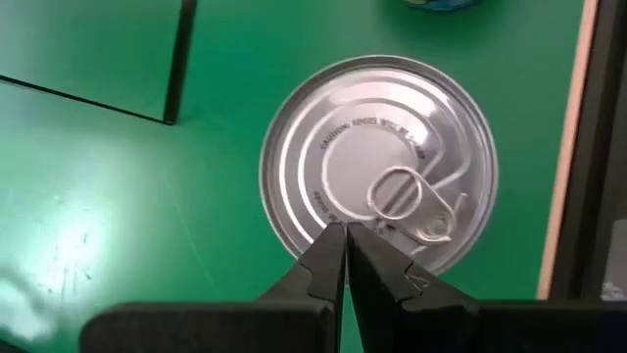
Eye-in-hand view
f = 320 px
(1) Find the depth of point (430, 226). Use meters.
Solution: 0.115 m.
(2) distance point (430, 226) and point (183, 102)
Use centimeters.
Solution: 17.6 cm.
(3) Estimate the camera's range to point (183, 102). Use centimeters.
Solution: 21.1 cm.
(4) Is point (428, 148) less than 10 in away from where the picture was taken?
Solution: Yes.
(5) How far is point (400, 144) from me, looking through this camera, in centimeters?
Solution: 11.7 cm.
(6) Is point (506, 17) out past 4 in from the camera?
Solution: Yes.
